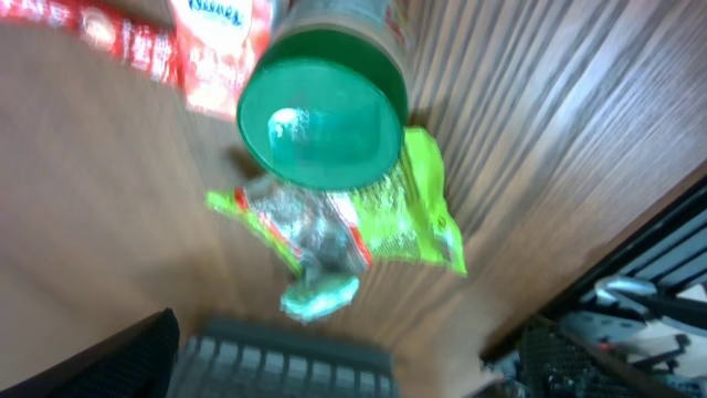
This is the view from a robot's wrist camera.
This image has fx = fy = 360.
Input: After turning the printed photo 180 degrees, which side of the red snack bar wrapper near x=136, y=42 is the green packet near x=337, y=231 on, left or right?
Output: left
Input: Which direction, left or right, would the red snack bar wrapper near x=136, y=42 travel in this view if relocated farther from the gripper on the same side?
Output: left
